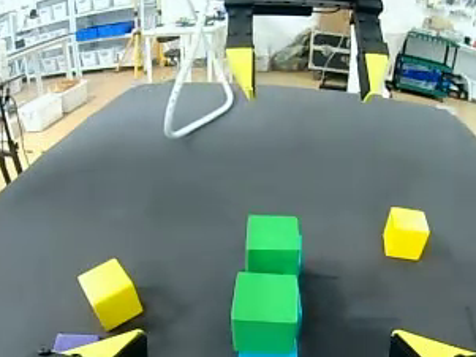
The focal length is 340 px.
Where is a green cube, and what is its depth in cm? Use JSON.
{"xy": [264, 302], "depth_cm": 15.1}
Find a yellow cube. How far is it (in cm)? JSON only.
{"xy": [106, 285], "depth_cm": 18.5}
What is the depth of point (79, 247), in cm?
25.0
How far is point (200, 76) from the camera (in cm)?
317.1
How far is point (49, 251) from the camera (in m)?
0.240
